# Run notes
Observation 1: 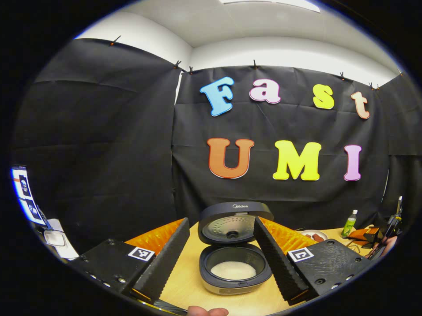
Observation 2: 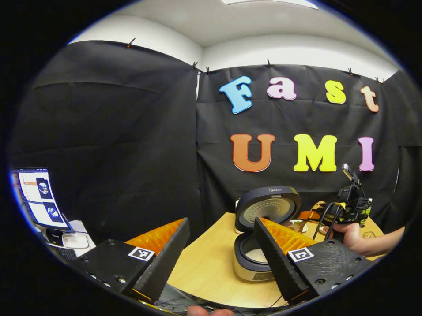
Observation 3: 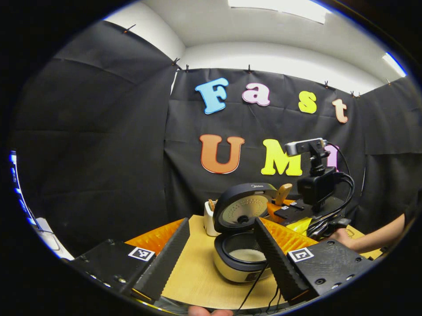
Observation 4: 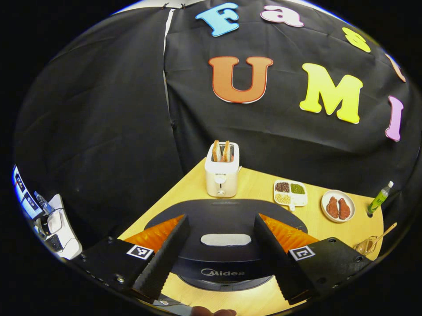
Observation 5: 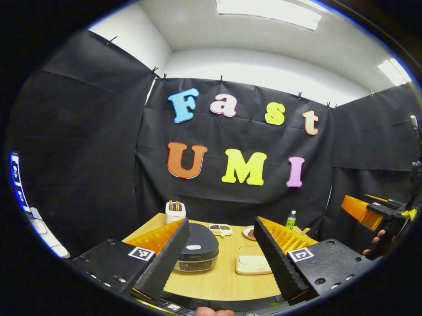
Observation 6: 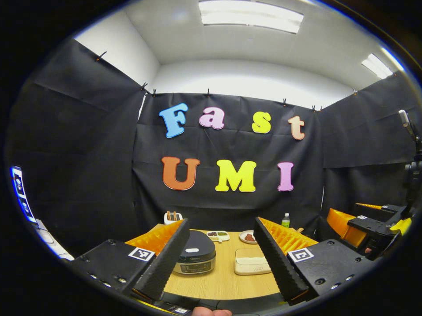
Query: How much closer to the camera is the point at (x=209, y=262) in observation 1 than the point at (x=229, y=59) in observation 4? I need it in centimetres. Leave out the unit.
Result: 19.4
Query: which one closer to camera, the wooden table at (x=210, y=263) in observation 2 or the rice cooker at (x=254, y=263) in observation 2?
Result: rice cooker
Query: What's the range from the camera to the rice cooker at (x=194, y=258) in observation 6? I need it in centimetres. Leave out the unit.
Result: 38.8
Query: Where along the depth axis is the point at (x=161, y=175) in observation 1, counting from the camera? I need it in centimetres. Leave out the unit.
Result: 96.6
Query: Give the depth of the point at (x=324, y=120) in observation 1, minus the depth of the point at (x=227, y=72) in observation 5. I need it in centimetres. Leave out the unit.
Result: -61.7
